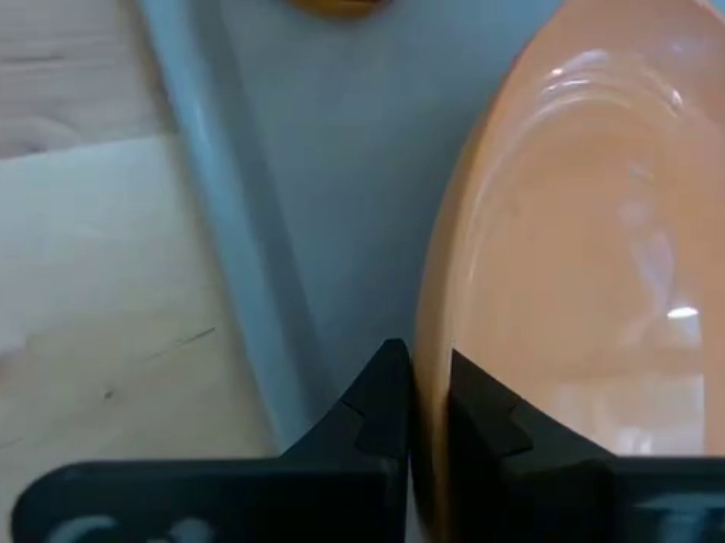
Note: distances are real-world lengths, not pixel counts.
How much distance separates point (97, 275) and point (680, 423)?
17.5 cm

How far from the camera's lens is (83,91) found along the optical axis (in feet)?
0.354

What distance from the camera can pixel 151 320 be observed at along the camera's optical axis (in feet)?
0.365

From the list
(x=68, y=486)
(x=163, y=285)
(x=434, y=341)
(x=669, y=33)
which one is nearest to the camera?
(x=68, y=486)

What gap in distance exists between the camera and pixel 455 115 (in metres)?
0.153

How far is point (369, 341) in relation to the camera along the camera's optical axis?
0.459 feet

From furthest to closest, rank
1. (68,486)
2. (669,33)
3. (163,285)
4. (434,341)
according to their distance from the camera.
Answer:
1. (669,33)
2. (163,285)
3. (434,341)
4. (68,486)

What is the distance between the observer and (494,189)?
125 millimetres

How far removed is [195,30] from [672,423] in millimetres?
180

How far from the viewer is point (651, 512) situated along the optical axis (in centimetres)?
3.5

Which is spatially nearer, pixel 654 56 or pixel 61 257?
pixel 61 257

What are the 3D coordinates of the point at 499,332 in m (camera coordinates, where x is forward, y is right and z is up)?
(0.124, 0.035, -0.016)

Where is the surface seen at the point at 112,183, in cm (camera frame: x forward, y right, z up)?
(10.9, -5.6, 2.0)

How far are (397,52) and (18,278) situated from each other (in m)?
0.114

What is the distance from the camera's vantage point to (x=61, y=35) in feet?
0.347

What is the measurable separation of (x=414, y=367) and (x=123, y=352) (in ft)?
0.216

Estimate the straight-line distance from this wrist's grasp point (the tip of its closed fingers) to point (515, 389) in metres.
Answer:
0.034

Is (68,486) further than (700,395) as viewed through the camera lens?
No

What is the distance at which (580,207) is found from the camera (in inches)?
5.64

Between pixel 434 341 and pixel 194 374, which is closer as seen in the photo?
pixel 434 341

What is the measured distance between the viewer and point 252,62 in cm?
12.6

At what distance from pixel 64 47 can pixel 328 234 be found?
73mm

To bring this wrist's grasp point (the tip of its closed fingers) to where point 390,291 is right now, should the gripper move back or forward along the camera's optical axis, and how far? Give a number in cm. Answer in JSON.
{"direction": "forward", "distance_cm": 3.3}

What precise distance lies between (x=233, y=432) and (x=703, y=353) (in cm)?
15.5

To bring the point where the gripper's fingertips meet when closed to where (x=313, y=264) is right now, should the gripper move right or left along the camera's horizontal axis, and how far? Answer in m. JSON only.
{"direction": "left", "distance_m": 0.025}

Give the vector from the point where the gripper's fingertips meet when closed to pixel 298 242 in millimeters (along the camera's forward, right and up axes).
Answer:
(19, -28, 28)

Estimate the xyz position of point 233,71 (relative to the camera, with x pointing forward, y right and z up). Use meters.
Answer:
(0.123, -0.032, 0.050)
